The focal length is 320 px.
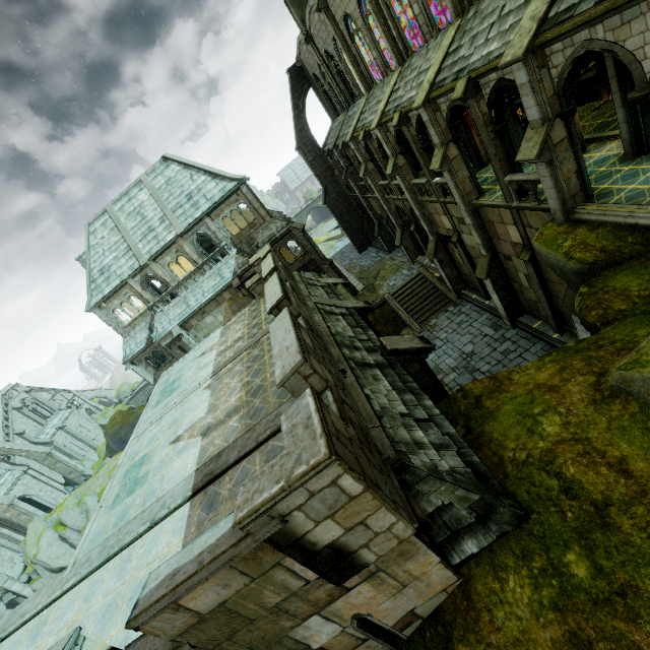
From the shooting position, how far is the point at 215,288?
28578mm

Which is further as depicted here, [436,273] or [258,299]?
[436,273]

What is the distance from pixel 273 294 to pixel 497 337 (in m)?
17.2

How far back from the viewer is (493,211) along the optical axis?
16.0 m

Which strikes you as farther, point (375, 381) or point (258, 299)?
point (258, 299)

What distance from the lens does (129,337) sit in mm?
31719

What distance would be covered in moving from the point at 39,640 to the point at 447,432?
10537 millimetres

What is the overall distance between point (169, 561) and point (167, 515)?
4278 mm

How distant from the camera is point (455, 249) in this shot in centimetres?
2288

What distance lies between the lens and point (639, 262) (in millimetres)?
9344

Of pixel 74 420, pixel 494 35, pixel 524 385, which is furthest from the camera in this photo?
pixel 74 420

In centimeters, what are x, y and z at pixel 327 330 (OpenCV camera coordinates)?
(8, 18, 1031)

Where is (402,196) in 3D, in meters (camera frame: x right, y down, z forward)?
(5.91, -9.77, 24.70)

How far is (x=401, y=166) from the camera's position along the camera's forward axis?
2125cm

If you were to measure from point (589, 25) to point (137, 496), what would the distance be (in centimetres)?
1722

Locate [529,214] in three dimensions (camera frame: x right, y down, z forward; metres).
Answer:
(8.75, -4.71, 13.90)

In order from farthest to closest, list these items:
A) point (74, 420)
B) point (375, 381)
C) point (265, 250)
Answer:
point (74, 420) > point (265, 250) > point (375, 381)

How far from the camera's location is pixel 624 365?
16.8ft

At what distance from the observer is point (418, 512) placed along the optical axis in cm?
511

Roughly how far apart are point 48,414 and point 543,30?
211ft

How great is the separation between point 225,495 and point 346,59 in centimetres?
3130

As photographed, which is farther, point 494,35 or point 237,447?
point 494,35

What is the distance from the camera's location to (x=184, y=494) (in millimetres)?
8023
